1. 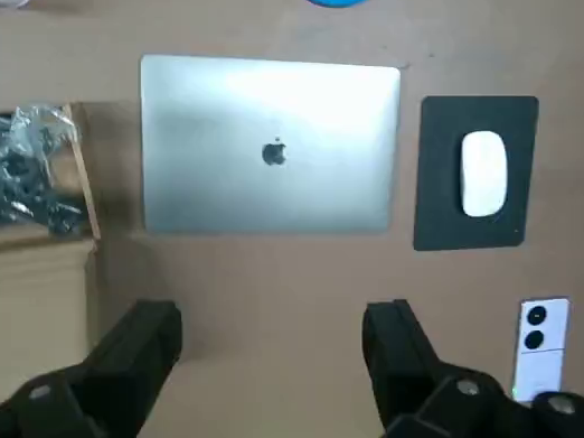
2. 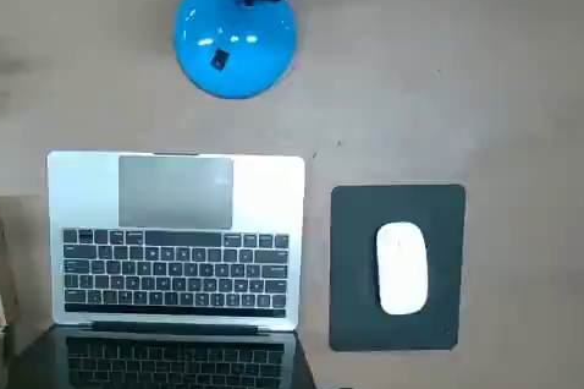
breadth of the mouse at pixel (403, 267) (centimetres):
5.7
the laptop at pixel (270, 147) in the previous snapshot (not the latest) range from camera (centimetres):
52.5
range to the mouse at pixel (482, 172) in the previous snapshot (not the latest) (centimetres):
54.9
